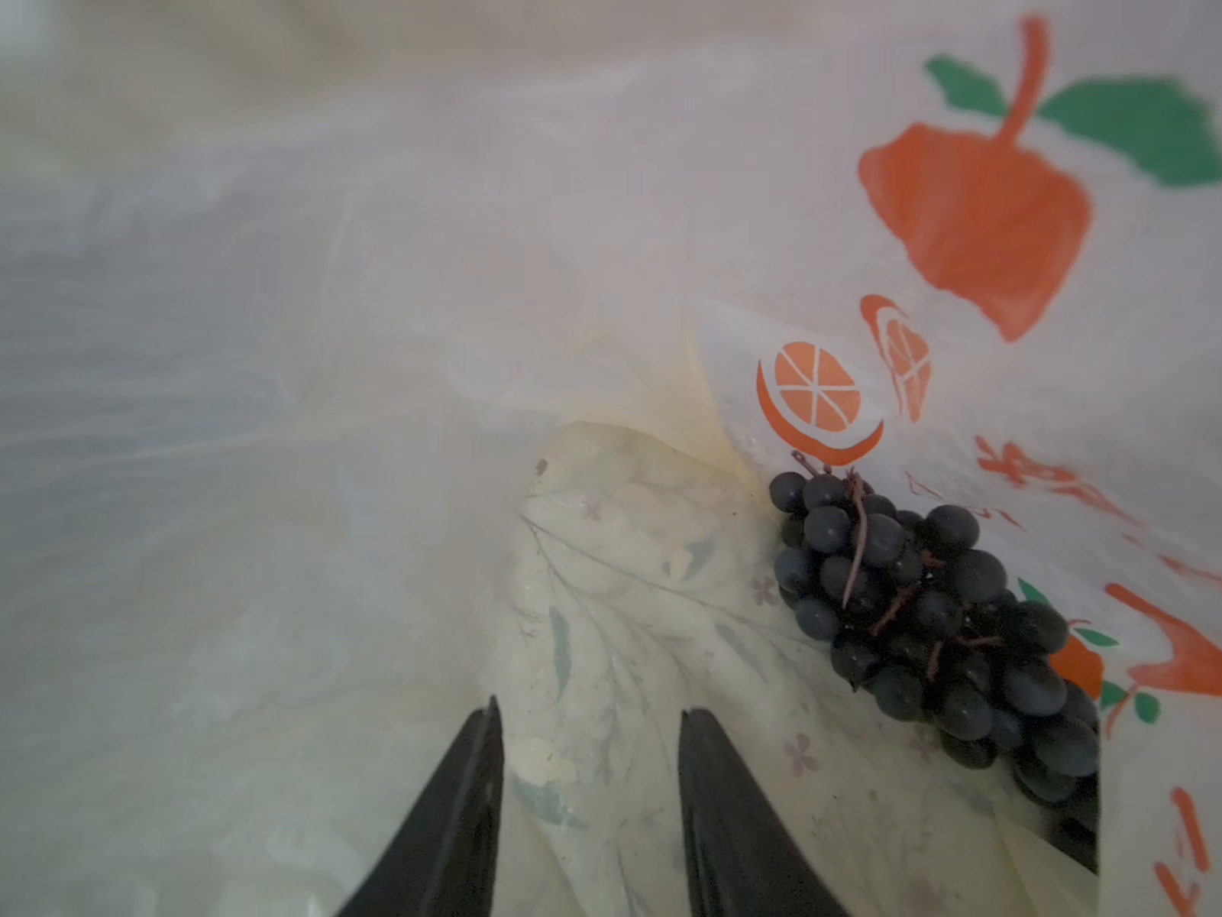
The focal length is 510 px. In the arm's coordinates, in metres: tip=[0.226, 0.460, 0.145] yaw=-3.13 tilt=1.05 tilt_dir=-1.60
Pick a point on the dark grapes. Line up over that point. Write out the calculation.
Dark grapes: at (919, 629)
Spot straight below the gripper: (569, 780)
Error right in the picture ≈ 0.131 m
Error up in the picture ≈ 0.046 m
Picture right, in the arm's axes = (cos(yaw), sin(yaw)) = (cos(-3.13), sin(-3.13)) = (-1.000, -0.012)
Picture up, in the arm's axes = (-sin(yaw), cos(yaw)) = (0.012, -1.000)
Move = error right × picture right + error up × picture up = 0.131 × (-1.000, -0.012) + 0.046 × (0.012, -1.000) = (-0.130, -0.048) m
Goal = tip + move = (0.226, 0.460) + (-0.130, -0.048) = (0.096, 0.412) m
Distance to move = √((-0.130)² + (-0.048)²) = 0.139 m
Lined up to begin with (within 0.02 m)? 0.139 ≥ 0.02, so no
